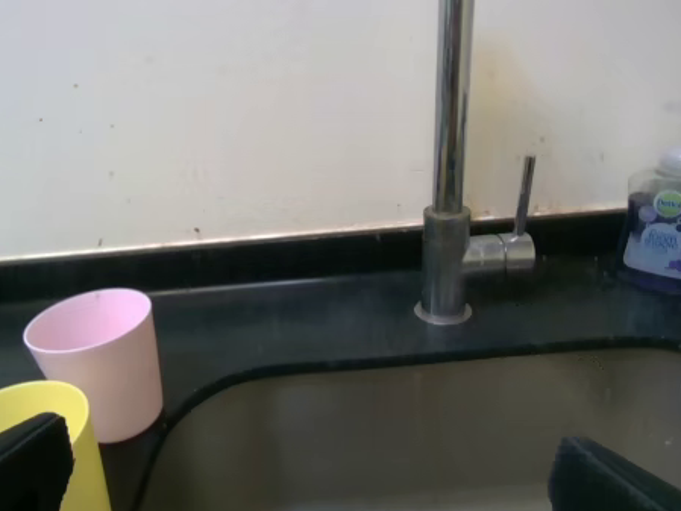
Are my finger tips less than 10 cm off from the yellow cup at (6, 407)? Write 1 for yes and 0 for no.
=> 0
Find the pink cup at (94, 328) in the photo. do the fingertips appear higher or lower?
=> lower
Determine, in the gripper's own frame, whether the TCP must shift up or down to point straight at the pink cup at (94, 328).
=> down
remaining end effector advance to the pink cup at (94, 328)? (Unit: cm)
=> 21.1 cm
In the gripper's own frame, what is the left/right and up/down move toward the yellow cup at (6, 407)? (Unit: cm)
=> left 15.8 cm, down 10.2 cm
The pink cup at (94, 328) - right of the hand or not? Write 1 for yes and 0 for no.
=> 0
